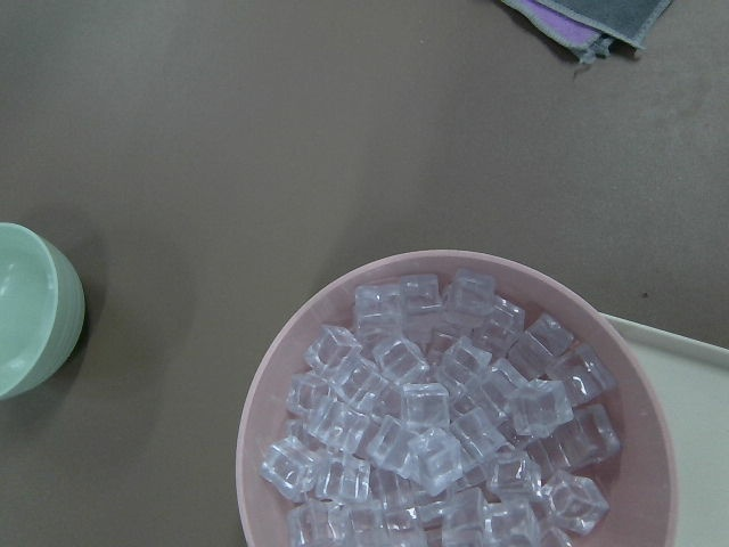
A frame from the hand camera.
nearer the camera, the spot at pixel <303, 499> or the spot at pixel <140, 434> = The spot at pixel <303, 499>.
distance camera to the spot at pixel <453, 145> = 0.38 m.
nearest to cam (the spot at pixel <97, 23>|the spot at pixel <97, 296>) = The spot at pixel <97, 296>.
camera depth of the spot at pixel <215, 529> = 0.36 m.
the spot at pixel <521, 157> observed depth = 0.36 m.
